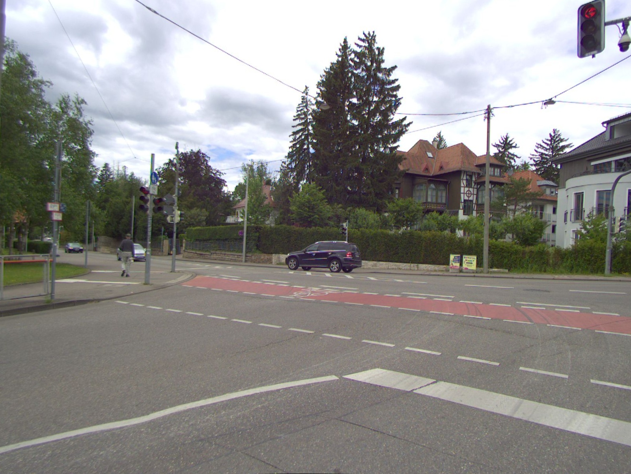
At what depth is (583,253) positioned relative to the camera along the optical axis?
23816 mm

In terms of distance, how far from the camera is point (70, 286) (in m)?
11.0

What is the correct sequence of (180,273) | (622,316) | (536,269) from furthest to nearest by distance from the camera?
(536,269)
(180,273)
(622,316)

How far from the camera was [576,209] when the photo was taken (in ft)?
110

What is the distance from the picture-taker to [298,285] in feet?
41.0

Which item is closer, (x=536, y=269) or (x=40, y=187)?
(x=40, y=187)

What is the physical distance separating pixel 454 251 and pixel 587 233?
38.8 ft

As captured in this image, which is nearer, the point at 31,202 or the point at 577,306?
the point at 577,306

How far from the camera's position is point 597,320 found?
24.4ft

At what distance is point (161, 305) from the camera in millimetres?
8745

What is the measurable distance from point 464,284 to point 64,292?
40.3ft

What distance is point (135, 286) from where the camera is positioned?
457 inches

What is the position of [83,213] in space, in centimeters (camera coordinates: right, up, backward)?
(-1248, 123, -2061)

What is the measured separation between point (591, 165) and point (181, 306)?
130ft

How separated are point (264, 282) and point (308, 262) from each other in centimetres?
1099

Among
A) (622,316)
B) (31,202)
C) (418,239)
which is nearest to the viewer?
(622,316)

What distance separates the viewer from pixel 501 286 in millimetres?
13133

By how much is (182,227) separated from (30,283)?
40703 mm

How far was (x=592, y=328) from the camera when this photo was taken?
6.80m

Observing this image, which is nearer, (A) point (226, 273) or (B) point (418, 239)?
(A) point (226, 273)

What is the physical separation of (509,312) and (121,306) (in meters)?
8.45

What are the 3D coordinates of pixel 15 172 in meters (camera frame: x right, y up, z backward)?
(-13.32, 2.75, -17.01)

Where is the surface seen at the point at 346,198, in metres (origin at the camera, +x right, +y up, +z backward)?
(3.30, 4.02, -42.04)
